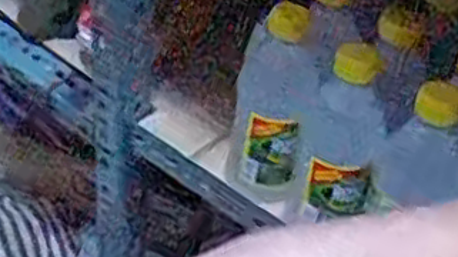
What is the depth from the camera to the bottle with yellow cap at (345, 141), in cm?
62.5
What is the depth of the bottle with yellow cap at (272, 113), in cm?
66.7
